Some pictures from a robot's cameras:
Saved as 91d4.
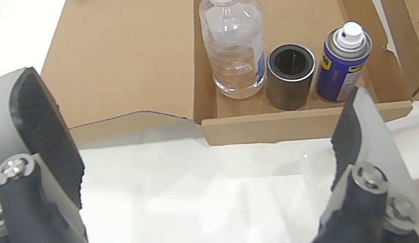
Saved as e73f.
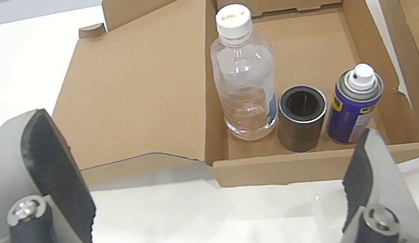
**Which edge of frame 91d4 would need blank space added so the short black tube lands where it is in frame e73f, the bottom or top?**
top

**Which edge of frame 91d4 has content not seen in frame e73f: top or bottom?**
bottom

